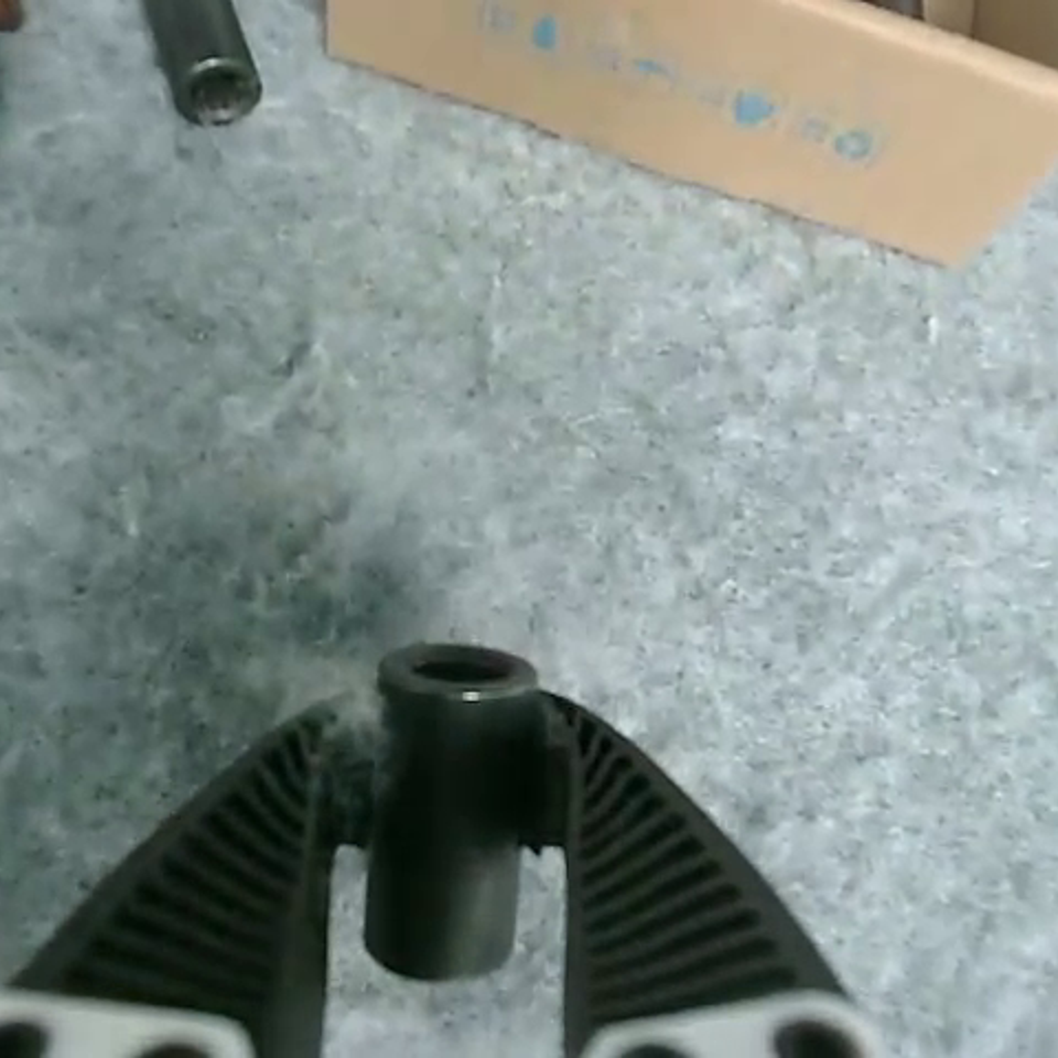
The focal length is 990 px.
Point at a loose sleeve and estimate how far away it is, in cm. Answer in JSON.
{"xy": [206, 56], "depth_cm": 19.9}
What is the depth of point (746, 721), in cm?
18.4
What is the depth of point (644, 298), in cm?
21.3
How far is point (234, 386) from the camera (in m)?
0.19
